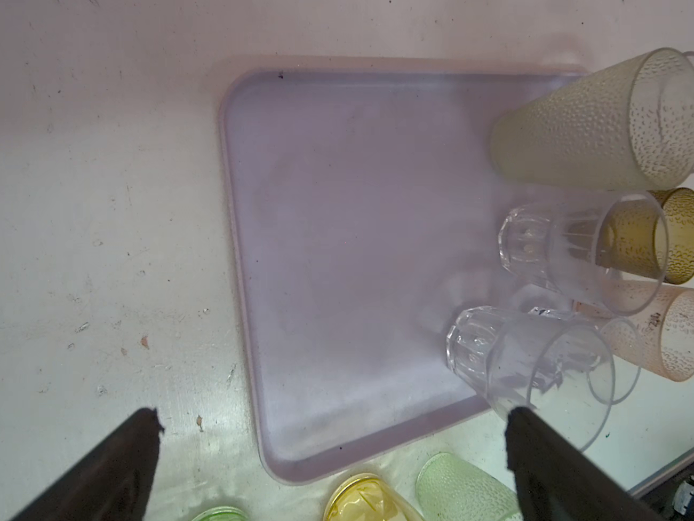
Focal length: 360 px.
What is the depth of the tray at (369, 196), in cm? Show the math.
Real size ≈ 27.7 cm
Edges: (391, 448), (397, 73)
Size in the image = √((397 - 391)² + (448 - 73)²) = 375 px
Distance from the camera = focal length · real size / size in the image = 360 · 27.7 / 375 = 26.6 cm
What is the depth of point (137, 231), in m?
0.218
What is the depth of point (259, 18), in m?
0.239
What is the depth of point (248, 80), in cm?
23.7
